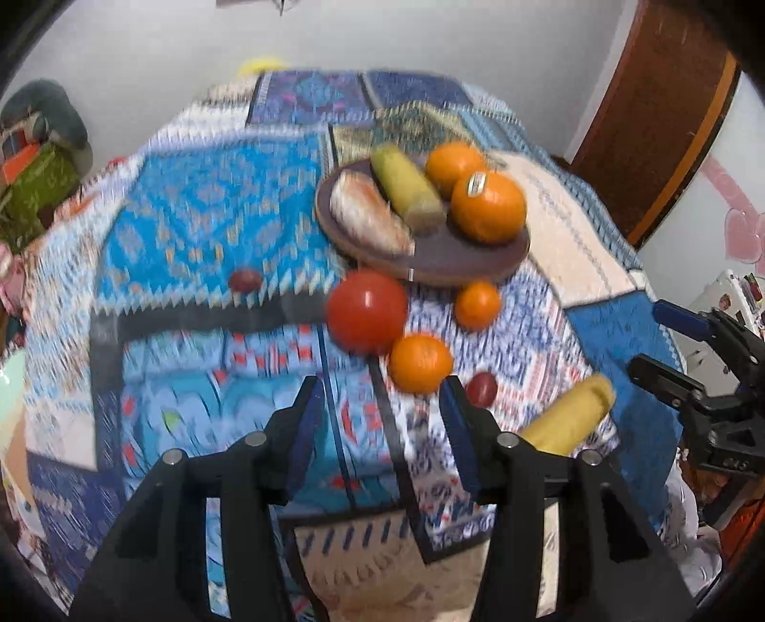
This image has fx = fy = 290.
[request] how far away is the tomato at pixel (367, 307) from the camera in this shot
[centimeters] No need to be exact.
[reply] Approx. 16 cm
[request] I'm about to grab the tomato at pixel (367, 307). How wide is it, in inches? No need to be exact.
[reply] Approx. 2 in
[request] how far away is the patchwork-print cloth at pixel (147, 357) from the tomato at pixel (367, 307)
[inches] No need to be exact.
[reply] Approx. 6 in
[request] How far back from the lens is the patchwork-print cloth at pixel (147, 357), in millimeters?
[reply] Approx. 147 mm
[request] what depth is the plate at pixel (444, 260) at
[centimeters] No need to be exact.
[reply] Approx. 23 cm
